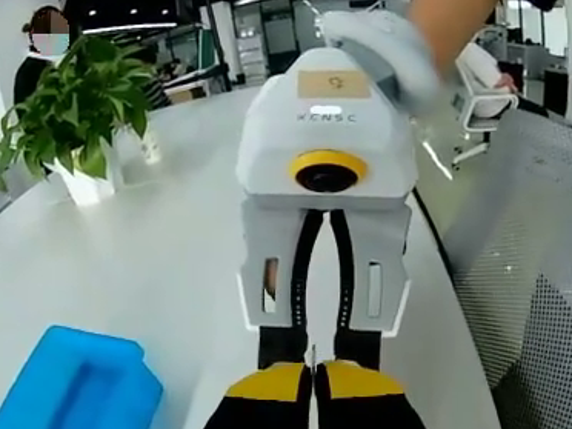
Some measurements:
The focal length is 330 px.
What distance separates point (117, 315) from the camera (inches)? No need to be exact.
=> 12 in
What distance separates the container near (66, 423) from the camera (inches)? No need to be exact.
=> 7 in
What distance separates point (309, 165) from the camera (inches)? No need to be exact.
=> 4 in
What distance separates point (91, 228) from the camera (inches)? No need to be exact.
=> 20 in
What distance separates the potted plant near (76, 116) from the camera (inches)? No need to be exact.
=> 17 in
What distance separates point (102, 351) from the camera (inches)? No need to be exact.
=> 9 in
